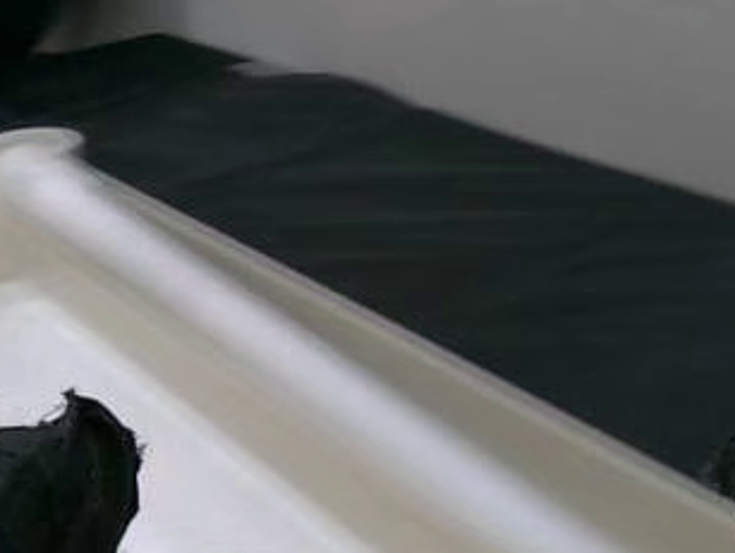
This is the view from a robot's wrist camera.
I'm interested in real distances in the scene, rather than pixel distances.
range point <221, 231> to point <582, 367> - 20.2cm
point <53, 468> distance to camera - 8.4cm
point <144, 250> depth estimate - 40.0cm
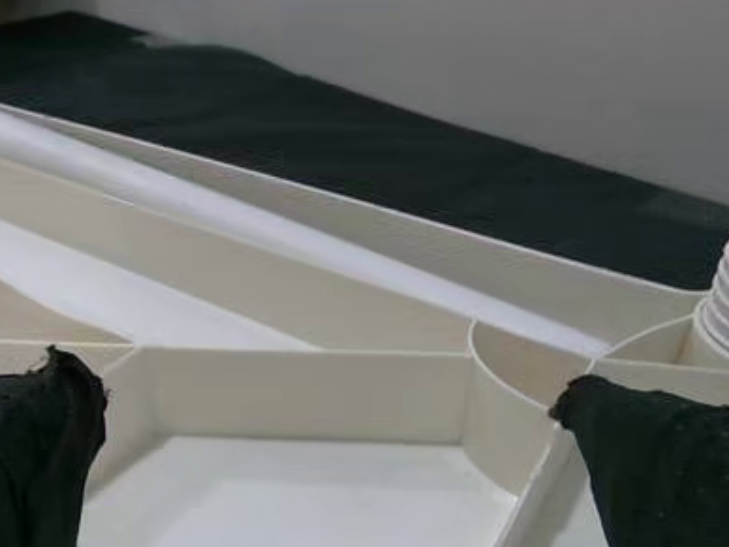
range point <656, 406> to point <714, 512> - 1.6cm
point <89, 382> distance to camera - 9.7cm
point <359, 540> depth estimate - 20.8cm
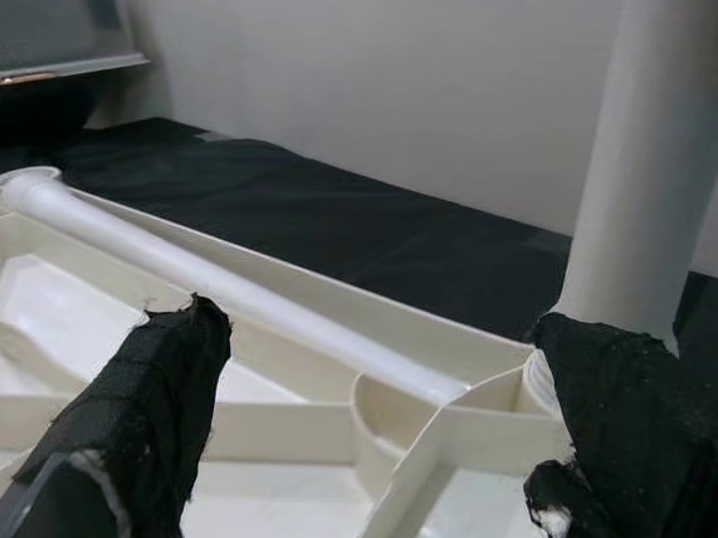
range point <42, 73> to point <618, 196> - 72.7cm
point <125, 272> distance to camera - 32.9cm
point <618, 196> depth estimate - 17.3cm
